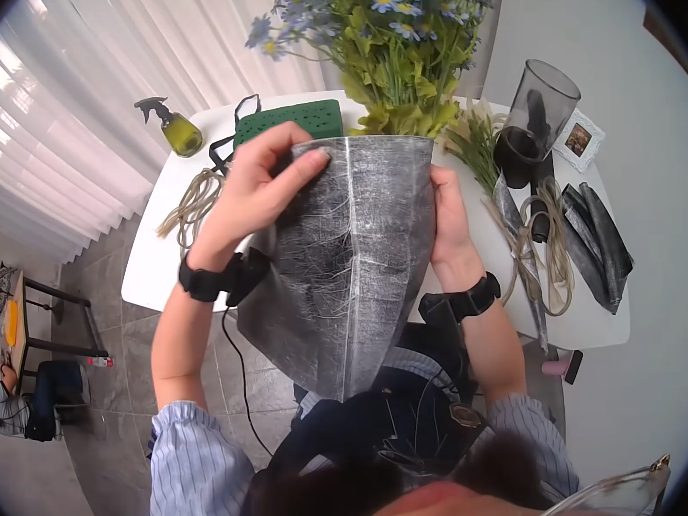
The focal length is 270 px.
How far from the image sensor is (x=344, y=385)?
0.857 ft

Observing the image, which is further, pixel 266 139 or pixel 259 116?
pixel 259 116

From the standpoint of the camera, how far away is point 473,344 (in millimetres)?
291

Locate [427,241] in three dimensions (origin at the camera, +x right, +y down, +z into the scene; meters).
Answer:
(0.076, -0.015, 0.236)

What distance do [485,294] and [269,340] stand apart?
0.281 metres

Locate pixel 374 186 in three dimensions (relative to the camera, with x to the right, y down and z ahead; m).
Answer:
(0.024, -0.054, 0.197)

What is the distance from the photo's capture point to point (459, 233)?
23.5 cm

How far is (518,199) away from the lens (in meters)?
0.430

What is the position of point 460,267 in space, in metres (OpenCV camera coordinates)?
(0.123, 0.009, 0.262)

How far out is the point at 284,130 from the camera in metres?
0.177

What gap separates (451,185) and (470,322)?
0.540ft

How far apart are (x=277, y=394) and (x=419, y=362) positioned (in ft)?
2.722

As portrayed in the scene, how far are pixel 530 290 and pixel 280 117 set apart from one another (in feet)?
1.862

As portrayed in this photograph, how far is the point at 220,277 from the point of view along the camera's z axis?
9.34 inches

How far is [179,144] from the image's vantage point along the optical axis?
559 millimetres

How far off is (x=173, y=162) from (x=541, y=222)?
0.876 meters

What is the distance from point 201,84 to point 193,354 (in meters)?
1.236

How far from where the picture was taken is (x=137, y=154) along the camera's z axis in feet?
3.229

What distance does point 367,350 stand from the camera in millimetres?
257
